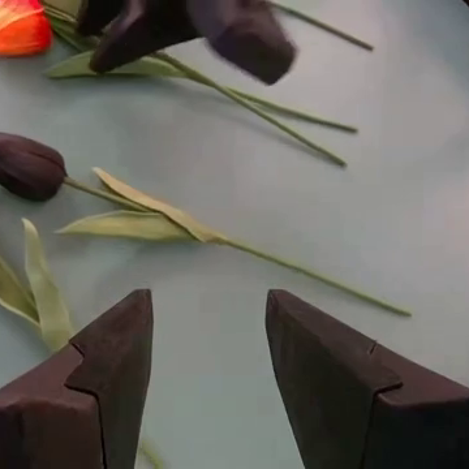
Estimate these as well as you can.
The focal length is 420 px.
### Reading across the image the way English is read, which one comes later, the orange flower at <12, 28> or the stem at <232, 242>?
the stem

### Is it accurate to tell a viewer of this photo that the stem at <232, 242> sits on the left side of the orange flower at <12, 28>?
no

### If y coordinates were measured upward from the bottom edge of the photo, which of the orange flower at <12, 28> or the stem at <232, 242> would have the larger y?
the orange flower

